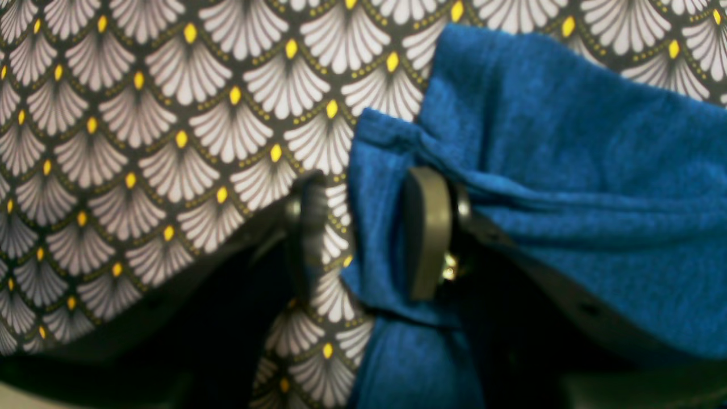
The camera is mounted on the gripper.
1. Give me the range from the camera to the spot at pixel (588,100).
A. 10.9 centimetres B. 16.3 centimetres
A
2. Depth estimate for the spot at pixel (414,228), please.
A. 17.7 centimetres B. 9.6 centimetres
B
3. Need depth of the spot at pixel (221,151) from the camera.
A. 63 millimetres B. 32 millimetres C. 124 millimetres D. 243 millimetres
C
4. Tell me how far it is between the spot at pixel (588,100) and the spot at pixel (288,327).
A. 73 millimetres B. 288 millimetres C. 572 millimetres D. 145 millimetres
D
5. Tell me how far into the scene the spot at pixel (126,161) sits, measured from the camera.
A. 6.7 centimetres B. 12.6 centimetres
B
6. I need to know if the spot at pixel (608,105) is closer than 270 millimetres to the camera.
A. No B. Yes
B
